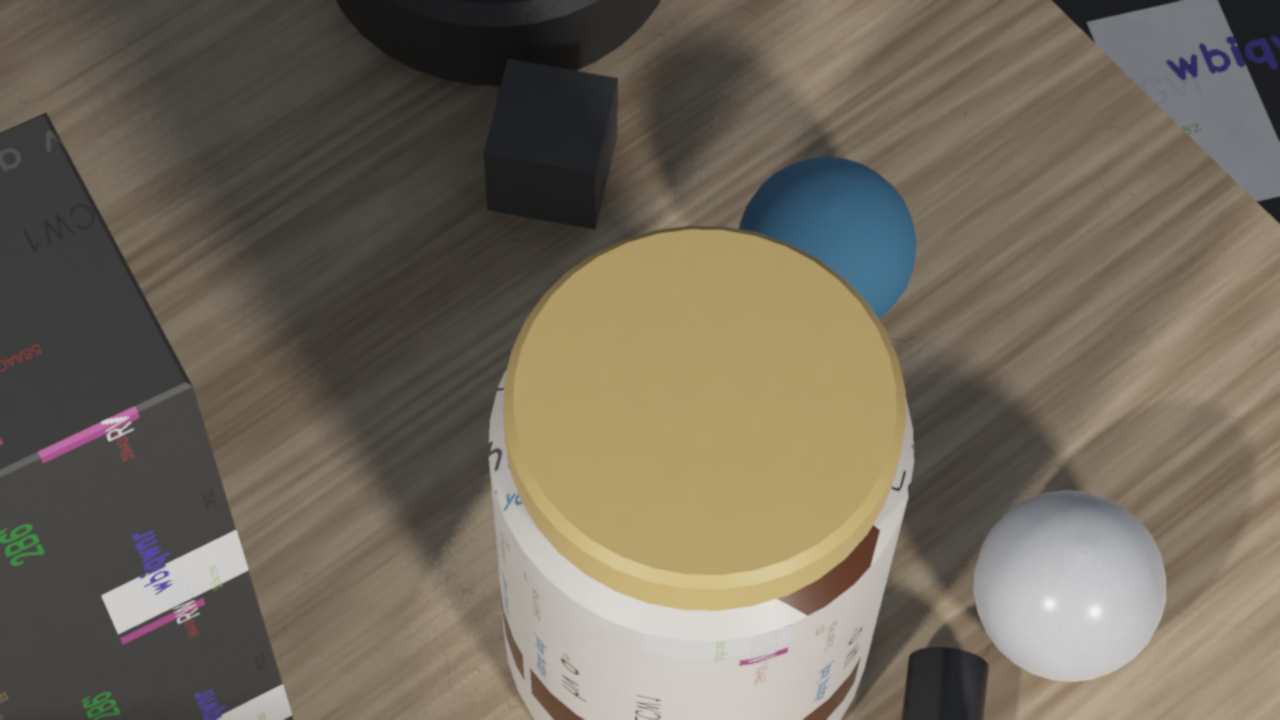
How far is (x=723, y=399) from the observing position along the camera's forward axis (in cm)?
51.8

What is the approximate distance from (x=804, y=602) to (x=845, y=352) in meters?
0.049

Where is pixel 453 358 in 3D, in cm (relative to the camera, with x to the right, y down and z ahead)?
(-4.5, 0.0, 66.0)

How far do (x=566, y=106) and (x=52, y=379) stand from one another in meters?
0.243

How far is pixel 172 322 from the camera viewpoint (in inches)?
26.09

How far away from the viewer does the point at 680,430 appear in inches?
20.27

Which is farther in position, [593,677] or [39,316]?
[593,677]

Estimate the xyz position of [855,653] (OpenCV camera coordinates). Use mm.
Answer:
(45, 62, 573)

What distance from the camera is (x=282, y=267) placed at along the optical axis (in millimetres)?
670

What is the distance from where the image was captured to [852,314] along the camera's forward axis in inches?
20.73

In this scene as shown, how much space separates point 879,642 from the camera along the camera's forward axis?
0.628m

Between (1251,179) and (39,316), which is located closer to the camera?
(39,316)

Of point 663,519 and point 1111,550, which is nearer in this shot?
point 663,519

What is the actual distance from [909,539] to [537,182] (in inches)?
4.90

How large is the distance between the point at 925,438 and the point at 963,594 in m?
0.041

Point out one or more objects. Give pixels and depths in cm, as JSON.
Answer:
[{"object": "jar", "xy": [697, 483], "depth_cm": 51.0}, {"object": "cube", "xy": [551, 144], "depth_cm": 65.5}]

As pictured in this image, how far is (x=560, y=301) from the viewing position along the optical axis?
52.7cm

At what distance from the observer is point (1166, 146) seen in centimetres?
68.9
